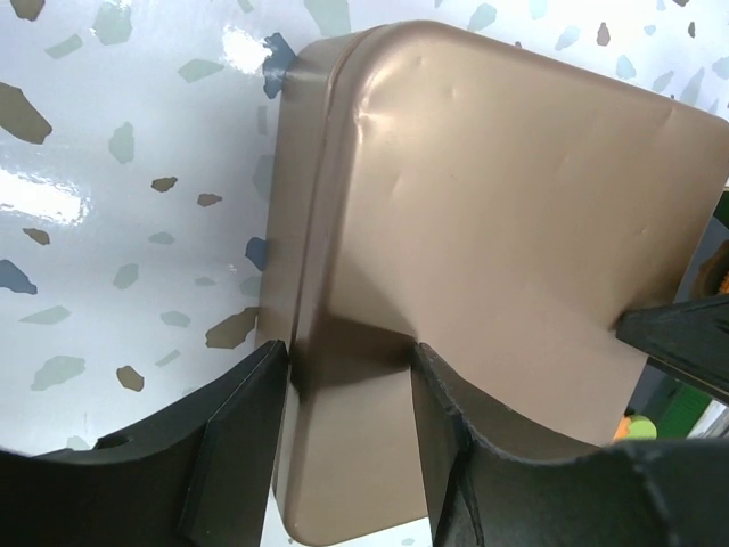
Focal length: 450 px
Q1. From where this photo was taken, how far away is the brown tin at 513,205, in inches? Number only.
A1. 5.7

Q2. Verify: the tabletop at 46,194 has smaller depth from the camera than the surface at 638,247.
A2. yes

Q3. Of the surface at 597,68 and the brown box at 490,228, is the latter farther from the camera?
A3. no

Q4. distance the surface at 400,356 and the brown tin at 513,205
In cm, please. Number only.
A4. 6.1

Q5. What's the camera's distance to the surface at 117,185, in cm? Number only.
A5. 15.6

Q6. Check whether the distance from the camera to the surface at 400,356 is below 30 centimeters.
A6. yes

